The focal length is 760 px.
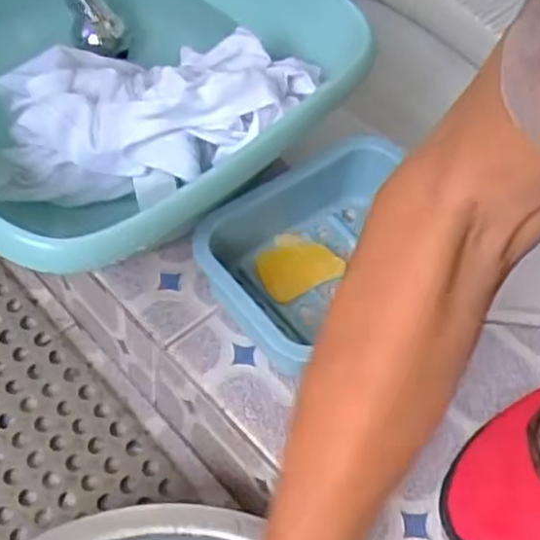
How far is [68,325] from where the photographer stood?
0.615 metres

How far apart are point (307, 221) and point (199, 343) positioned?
0.139 metres

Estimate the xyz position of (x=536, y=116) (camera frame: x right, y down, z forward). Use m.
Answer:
(0.093, -0.054, 0.276)

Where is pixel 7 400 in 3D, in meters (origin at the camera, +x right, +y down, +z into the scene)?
(-0.201, 0.100, 0.566)

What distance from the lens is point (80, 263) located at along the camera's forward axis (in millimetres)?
405

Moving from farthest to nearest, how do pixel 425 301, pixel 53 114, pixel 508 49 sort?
pixel 53 114 → pixel 425 301 → pixel 508 49

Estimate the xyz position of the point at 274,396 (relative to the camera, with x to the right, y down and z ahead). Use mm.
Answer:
(3, 82, 493)

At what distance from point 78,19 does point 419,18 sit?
1.169ft

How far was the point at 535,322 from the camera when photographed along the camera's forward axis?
55.5 cm

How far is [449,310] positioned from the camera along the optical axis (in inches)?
13.44

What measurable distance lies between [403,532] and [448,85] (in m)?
0.459

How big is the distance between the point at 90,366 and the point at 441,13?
0.485m

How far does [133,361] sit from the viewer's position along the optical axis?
566mm

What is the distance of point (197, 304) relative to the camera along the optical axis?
1.715 ft

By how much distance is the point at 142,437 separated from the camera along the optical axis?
568 millimetres

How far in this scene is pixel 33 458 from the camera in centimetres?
54.6

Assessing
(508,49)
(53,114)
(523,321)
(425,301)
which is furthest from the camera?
(523,321)

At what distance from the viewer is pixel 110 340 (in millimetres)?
588

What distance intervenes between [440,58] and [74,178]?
0.401m

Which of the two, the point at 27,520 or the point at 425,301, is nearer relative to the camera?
the point at 425,301

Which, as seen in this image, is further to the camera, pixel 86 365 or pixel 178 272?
pixel 86 365

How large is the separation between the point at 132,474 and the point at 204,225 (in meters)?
0.201

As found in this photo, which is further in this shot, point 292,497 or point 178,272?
point 178,272
